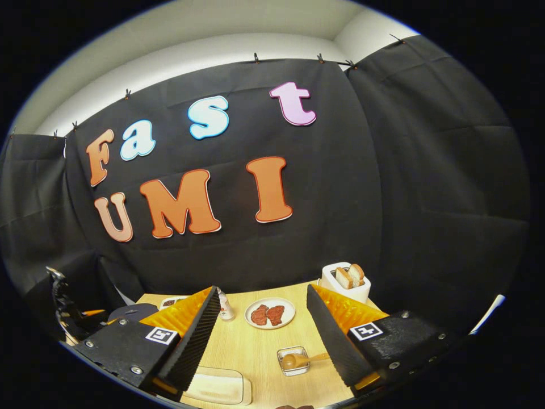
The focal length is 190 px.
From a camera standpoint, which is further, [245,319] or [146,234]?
[146,234]

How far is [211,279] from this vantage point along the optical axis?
2.663 ft

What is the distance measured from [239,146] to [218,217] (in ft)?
1.166

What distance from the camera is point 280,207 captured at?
0.774 meters

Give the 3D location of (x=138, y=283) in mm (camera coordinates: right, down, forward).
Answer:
(-944, 637, 922)

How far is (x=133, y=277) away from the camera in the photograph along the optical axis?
35.57 inches

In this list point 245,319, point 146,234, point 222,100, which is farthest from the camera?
point 146,234

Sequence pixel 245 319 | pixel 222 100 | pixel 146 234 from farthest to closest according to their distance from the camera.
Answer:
pixel 146 234 > pixel 222 100 > pixel 245 319

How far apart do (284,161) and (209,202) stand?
37.7cm

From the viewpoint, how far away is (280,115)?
2.319 feet

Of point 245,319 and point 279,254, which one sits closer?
point 245,319

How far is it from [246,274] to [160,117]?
38.08 inches

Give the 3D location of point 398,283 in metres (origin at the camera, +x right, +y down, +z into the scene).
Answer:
(0.643, 0.442, 0.672)

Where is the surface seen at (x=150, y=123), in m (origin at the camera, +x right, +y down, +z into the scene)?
(-0.583, -0.455, 0.657)

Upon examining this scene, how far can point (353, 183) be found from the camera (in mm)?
779

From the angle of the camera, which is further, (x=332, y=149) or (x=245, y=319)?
(x=332, y=149)

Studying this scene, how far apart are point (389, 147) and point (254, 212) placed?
71.1 centimetres

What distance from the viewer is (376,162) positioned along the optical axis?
0.772 meters

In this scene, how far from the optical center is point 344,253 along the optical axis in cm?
83.5

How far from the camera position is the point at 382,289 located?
0.768 m

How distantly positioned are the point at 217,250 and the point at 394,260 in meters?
0.870

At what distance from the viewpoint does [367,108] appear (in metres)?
0.712

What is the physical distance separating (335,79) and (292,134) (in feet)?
1.534
